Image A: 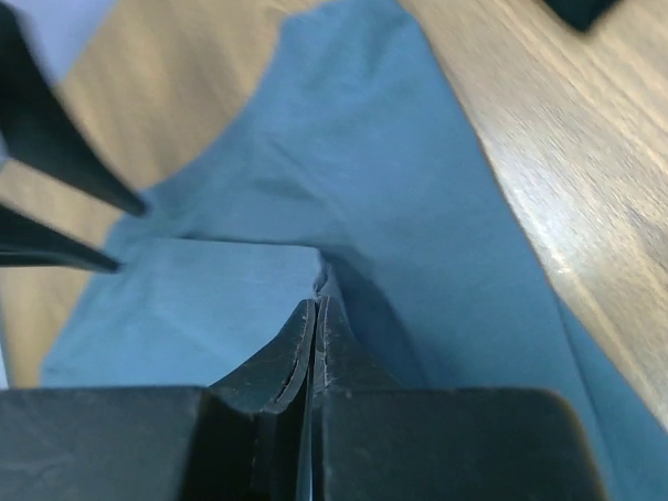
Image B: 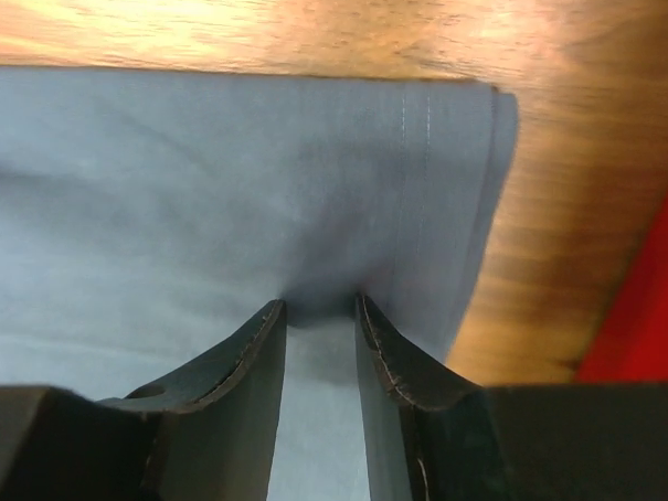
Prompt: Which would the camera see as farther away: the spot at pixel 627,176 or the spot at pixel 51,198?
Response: spot at pixel 51,198

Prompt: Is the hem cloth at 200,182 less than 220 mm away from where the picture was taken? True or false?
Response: True.

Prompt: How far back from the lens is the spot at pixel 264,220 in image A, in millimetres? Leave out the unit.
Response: 248

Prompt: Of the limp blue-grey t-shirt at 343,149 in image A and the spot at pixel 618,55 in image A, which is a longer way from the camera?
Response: limp blue-grey t-shirt at 343,149 in image A

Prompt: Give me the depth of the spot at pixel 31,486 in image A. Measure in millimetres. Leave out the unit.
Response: 30

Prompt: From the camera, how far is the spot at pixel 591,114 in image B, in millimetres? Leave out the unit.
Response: 115

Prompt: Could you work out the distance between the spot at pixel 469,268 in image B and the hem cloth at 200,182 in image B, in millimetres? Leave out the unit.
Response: 90

